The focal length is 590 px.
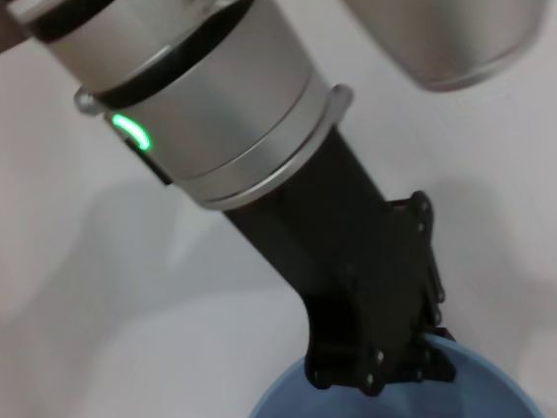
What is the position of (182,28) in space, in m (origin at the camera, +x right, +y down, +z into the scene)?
(-0.027, -0.051, 0.171)

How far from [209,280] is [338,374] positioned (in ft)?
0.600

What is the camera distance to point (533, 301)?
0.365 m

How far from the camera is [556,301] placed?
14.27 inches

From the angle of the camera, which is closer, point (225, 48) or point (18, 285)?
point (225, 48)

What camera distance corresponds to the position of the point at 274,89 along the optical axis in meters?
0.188

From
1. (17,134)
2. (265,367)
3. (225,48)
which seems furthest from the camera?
(17,134)

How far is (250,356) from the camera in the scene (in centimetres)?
38.1

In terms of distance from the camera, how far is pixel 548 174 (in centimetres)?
40.9

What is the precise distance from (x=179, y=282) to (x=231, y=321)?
2.01 inches

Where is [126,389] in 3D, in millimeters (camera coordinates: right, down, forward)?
(-99, 118, 387)

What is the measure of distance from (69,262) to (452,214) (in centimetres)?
28.2

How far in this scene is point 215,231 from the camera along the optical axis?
436 mm

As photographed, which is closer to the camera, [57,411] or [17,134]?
[57,411]

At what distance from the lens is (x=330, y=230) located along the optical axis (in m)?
0.221

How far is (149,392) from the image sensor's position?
15.07 inches

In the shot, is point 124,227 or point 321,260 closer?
point 321,260

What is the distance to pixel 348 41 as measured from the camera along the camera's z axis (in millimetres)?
514

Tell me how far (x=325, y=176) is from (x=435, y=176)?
232mm

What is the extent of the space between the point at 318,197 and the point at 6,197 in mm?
373

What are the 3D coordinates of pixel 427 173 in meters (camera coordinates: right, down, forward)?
(0.106, -0.025, 0.426)

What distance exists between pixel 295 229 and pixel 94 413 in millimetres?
243

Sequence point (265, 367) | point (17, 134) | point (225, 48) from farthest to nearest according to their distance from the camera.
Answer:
point (17, 134)
point (265, 367)
point (225, 48)
